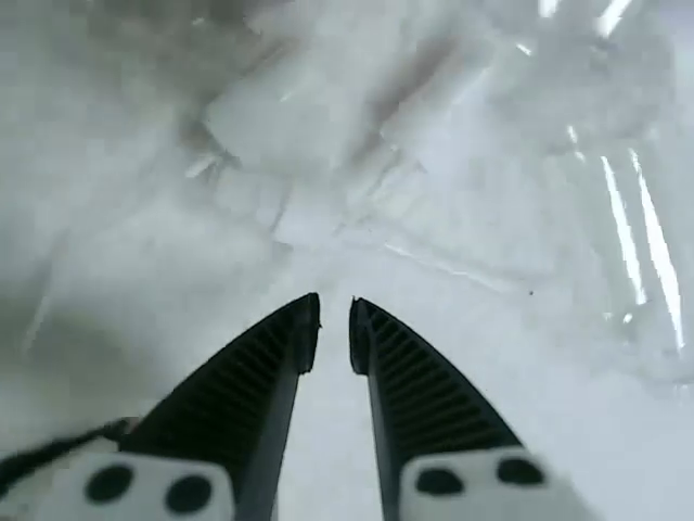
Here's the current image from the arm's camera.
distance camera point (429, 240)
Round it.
The depth is 19 centimeters.
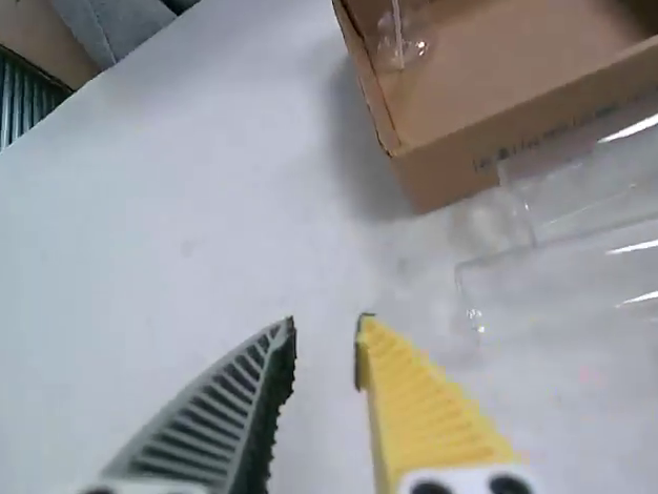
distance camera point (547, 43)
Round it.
The depth is 28 centimeters.
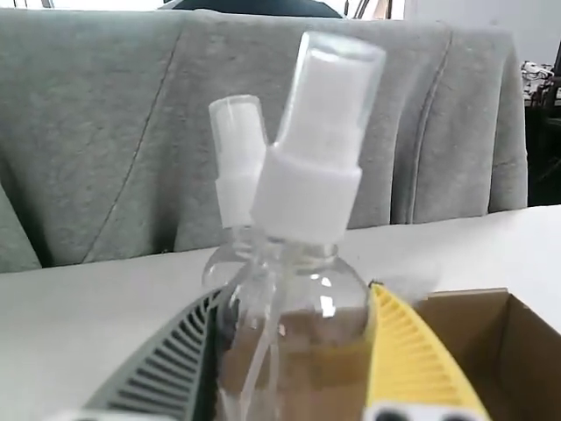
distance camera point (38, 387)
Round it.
The depth is 22 centimeters.
